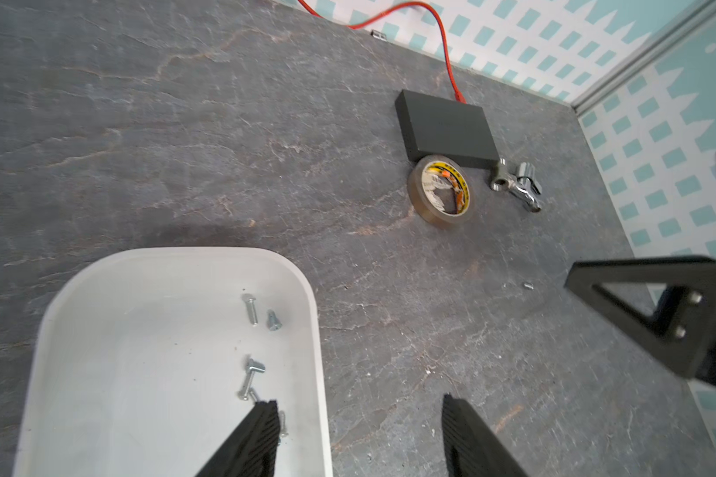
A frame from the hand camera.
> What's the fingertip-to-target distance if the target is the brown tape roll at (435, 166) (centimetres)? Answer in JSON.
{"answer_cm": 37.5}
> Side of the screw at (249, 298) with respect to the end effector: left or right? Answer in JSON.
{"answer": "left"}
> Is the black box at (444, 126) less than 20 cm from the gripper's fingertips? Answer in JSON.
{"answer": false}
